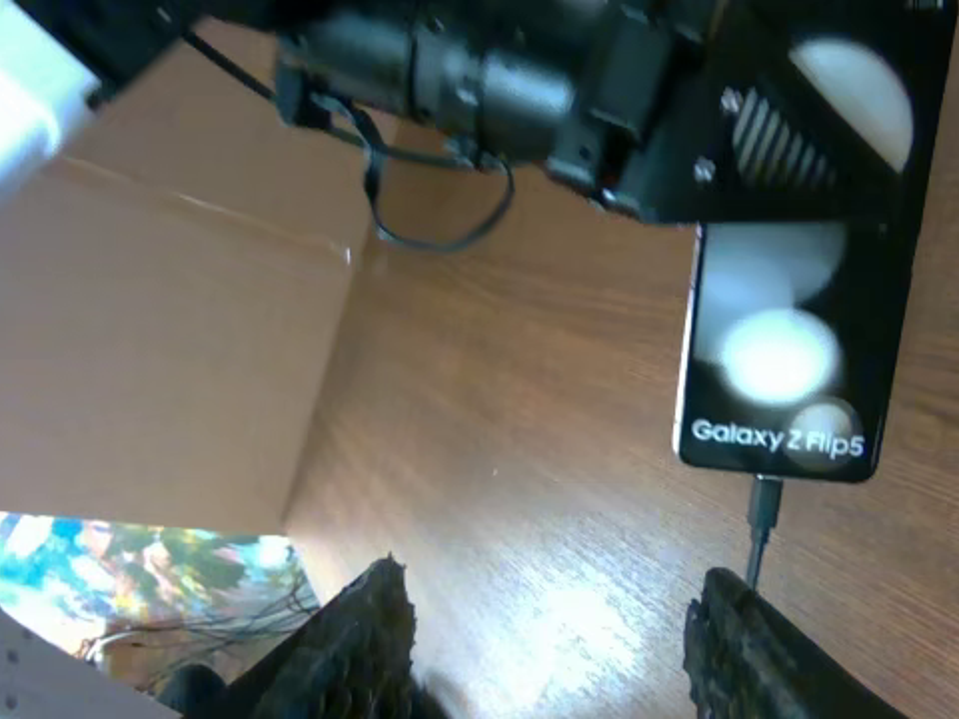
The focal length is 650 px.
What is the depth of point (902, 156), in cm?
20.9
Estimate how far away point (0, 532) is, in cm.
193.4
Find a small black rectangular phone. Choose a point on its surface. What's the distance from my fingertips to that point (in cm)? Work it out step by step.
Where the fingertips would meet: at (556, 595), depth ≈ 9.5 cm
Small black rectangular phone: at (800, 282), depth ≈ 22.1 cm
Forward = object depth - fingertip depth = 22.1 - 9.5 = 12.6 cm
Right of the fingertips ≈ 8.3 cm
Down from the fingertips ≈ -6.0 cm
Distance = sqrt(forward^2 + right^2 + down^2) = sqrt(12.6^2 + 8.3^2 + (-6.0)^2) = 16.2 cm
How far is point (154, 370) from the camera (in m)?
0.775
